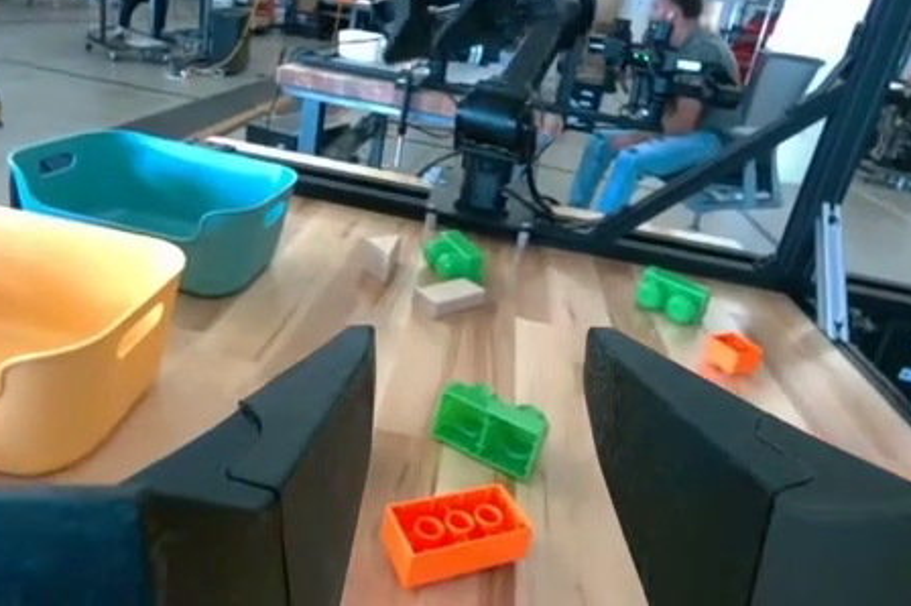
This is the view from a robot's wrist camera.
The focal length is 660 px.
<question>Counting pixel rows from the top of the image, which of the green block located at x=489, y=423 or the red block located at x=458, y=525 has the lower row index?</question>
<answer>the green block</answer>
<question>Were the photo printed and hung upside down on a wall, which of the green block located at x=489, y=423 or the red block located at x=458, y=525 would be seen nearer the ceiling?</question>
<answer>the red block</answer>
